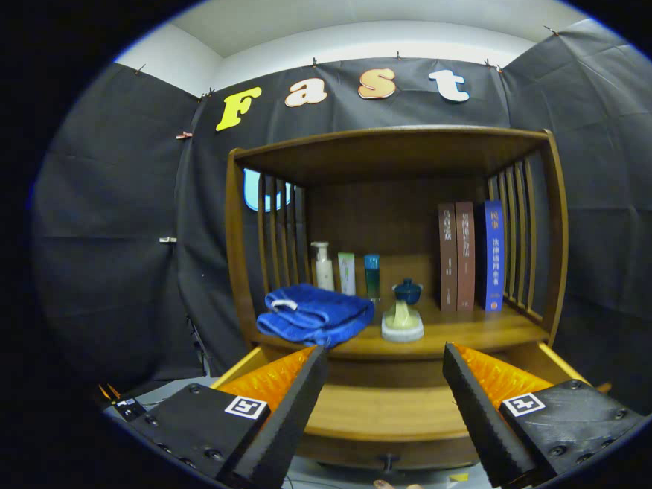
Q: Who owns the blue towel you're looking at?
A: I can't tell who owns the towel from the photo.
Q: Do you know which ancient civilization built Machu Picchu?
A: The Inca.
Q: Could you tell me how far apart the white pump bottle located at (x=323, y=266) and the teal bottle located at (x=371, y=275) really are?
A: About 125mm.
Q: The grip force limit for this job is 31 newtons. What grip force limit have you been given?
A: My grip force limit is 31 newtons.
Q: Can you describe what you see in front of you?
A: I see a wooden shelf unit holding a blue towel, some bottles, a small lidded pot and thick books, with black sheets and colorful letters behind it and my gripper's jaws in front.
